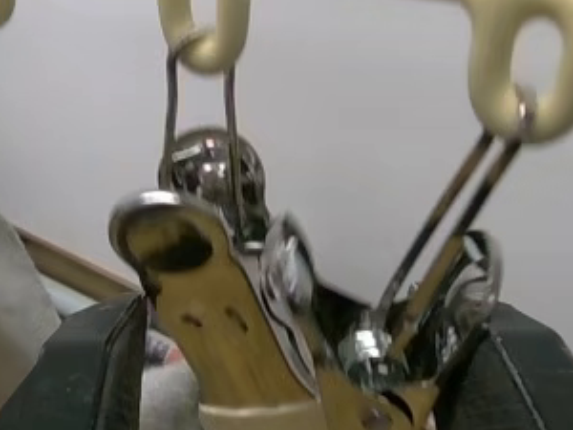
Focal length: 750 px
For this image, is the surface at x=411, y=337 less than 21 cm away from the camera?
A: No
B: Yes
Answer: B
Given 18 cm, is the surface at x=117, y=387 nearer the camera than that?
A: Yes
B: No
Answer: A
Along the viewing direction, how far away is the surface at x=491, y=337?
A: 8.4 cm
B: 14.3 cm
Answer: A
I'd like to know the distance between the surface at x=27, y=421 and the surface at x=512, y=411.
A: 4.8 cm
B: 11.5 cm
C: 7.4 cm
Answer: A
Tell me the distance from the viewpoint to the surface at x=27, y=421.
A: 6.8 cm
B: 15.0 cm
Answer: A
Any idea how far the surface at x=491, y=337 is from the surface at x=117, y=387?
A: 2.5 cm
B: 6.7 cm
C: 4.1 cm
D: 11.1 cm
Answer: C
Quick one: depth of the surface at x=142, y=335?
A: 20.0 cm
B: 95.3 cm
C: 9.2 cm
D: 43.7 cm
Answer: C
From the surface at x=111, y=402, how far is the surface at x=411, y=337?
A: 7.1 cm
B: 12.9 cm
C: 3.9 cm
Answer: C
